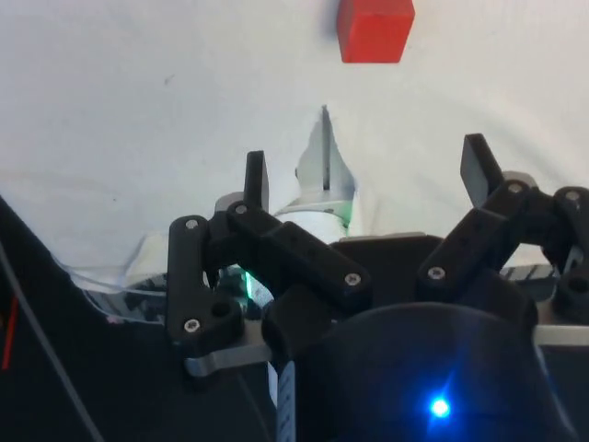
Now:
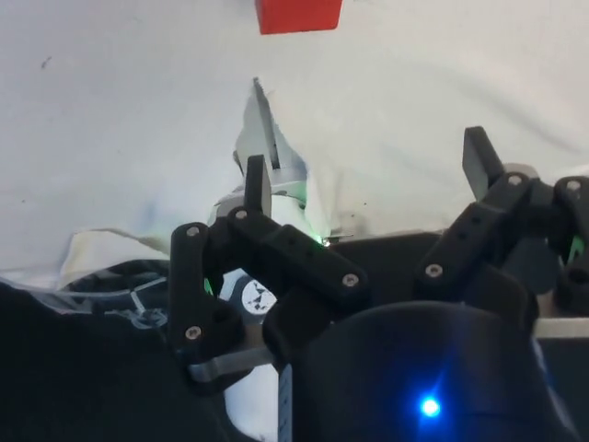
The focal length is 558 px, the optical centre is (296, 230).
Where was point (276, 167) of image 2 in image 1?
[326, 188]
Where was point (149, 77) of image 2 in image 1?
[243, 97]
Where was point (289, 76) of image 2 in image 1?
[351, 105]
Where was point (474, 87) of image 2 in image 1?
[499, 127]
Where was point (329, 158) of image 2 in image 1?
[373, 183]
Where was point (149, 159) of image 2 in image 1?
[226, 170]
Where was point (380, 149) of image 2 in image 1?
[416, 178]
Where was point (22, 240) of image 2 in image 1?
[102, 239]
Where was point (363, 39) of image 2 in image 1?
[413, 78]
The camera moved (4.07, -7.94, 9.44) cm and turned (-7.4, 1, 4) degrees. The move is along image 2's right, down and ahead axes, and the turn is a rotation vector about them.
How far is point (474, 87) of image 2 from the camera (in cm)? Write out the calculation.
In image 1: (499, 127)
Lens distortion: small
With the camera's turn undone = (499, 127) rotated by (7.4, -1, -4) degrees = (484, 37)
Disparity in y = 37 − 87 = -50 px
Pixels from centre = 37 − 230 = -193 px
Depth = (focal length × move down − pixels from centre × move ahead) / disparity = (558 × (-7.94) − (-193) × 9.44) / (-50) = (-4430.52 − (-1821.92)) / (-50) = -2608.6 / (-50) = 52.2 cm
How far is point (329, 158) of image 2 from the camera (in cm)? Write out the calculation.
In image 1: (373, 183)
Lens distortion: small
With the camera's turn undone = (373, 183) rotated by (7.4, -1, -4) degrees = (358, 104)
Disparity in y = 104 − 158 = -54 px
Pixels from centre = 104 − 230 = -126 px
Depth = (focal length × move down − pixels from centre × move ahead) / disparity = (558 × (-7.94) − (-126) × 9.44) / (-54) = (-4430.52 − (-1189.44)) / (-54) = -3241.08 / (-54) = 60.0 cm
